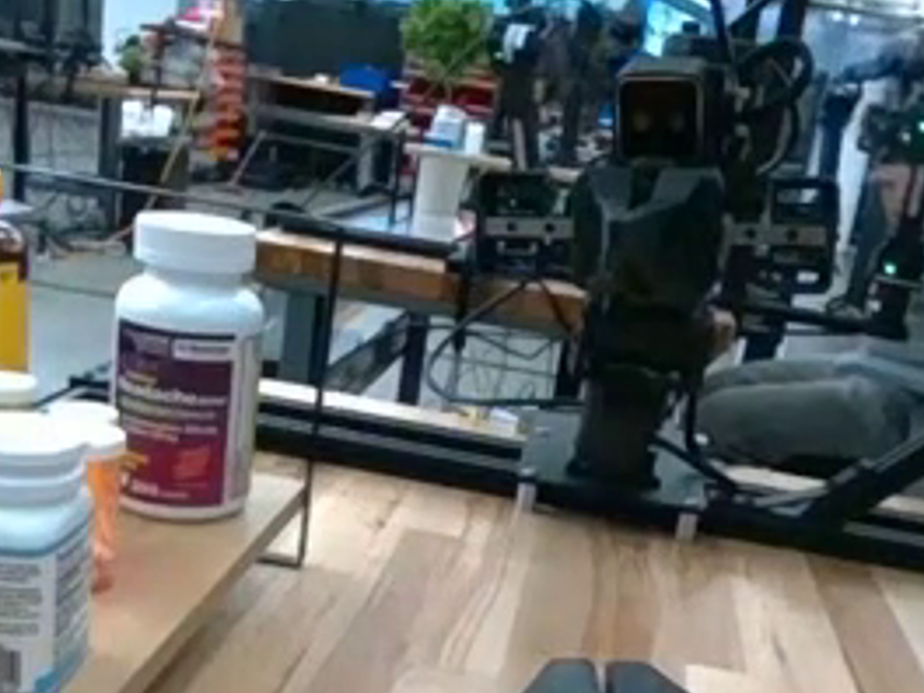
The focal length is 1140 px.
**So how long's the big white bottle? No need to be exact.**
134mm.

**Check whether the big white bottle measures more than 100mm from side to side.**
No.

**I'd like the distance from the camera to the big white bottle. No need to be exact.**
485mm.

